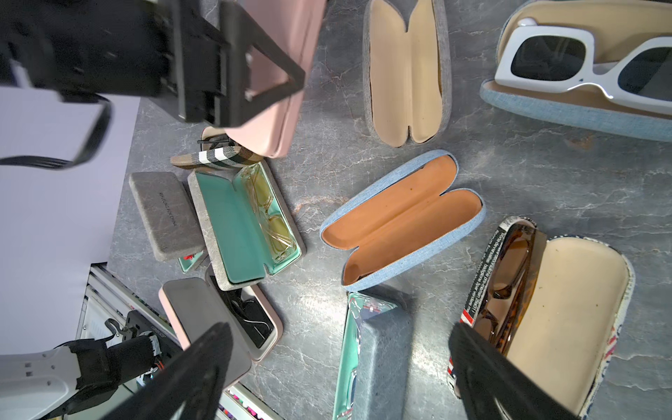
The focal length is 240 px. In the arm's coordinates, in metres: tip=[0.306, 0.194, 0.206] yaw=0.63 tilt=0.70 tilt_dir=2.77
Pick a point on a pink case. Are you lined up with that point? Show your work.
Pink case: at (290, 109)
Where the gripper would land if lowered vertically: (408, 270)
Error right in the image ≈ -0.069 m
Error up in the image ≈ 0.132 m
Image right, in the arm's axes = (cos(yaw), sin(yaw)) = (cos(0.63), sin(0.63)) = (0.808, 0.589)
Image up, in the arm's axes = (-sin(yaw), cos(yaw)) = (-0.589, 0.808)
Move = error right × image right + error up × image up = -0.069 × (0.808, 0.589) + 0.132 × (-0.589, 0.808) = (-0.134, 0.066) m
New position = tip + move = (0.306, 0.194) + (-0.134, 0.066) = (0.172, 0.260) m
Distance to move = √((-0.134)² + 0.066²) = 0.149 m
Lined up (within 0.02 m)? 0.149 ≥ 0.02, so no
